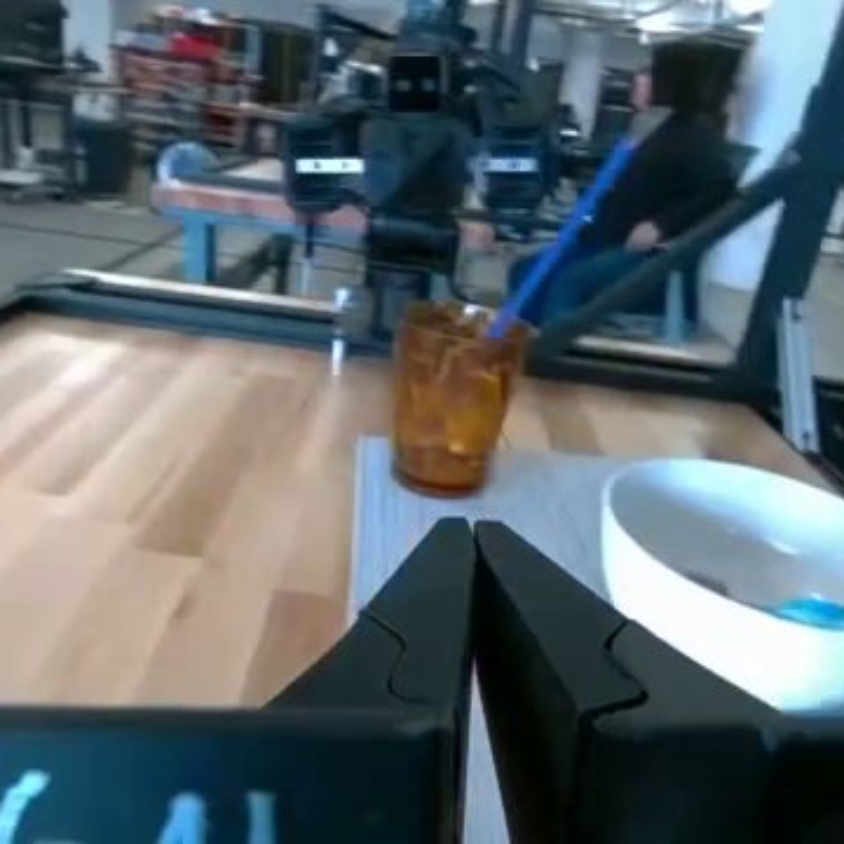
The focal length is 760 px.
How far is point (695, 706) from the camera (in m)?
0.059
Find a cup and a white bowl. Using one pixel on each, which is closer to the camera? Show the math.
Cup: pixel (458, 366), depth ≈ 48.8 cm
White bowl: pixel (713, 519), depth ≈ 42.8 cm
Depths: 42.8 < 48.8
Closer: white bowl
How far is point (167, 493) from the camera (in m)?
0.491
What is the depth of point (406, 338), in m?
0.501
